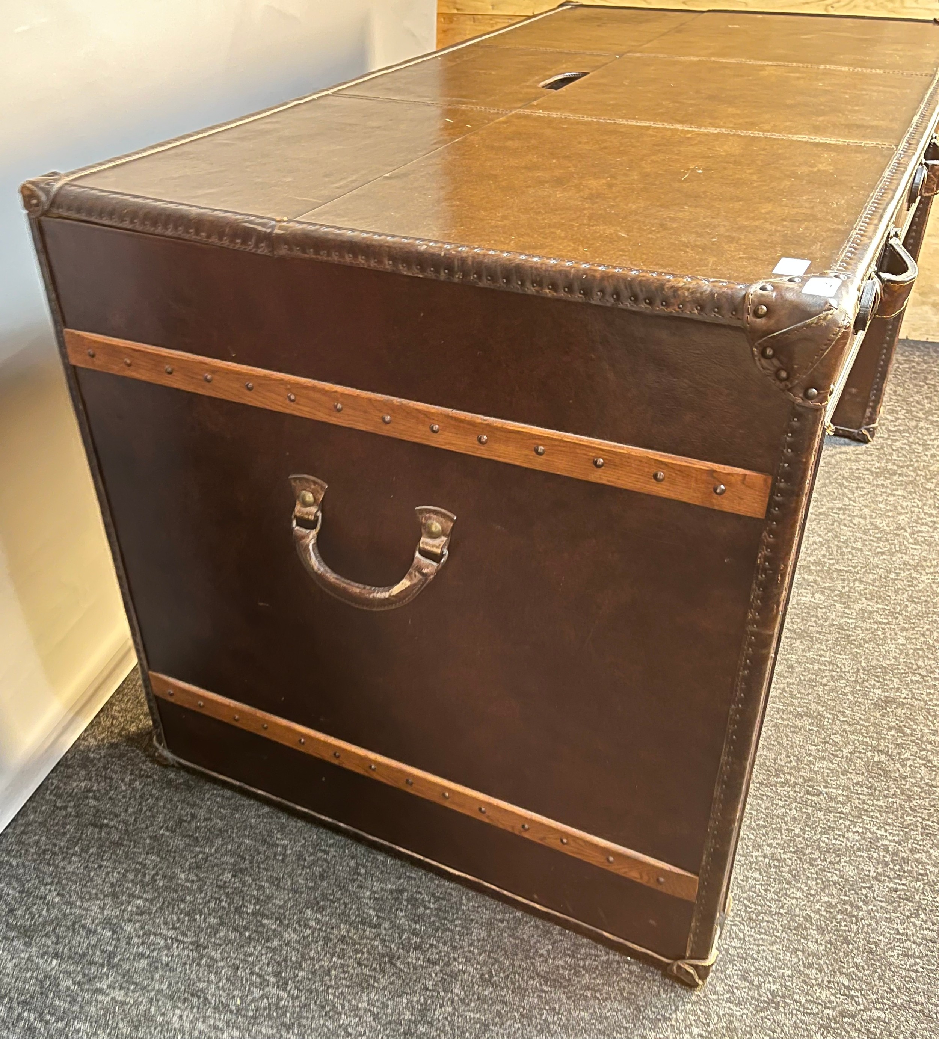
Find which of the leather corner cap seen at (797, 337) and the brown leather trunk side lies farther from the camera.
the brown leather trunk side
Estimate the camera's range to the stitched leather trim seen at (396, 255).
The stitched leather trim seen at (396, 255) sits about 1.16 m away.
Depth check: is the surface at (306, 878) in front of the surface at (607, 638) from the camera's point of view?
Nope.
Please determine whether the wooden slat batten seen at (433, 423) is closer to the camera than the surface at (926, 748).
Yep.
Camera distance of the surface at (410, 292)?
The depth is 1.18 m.
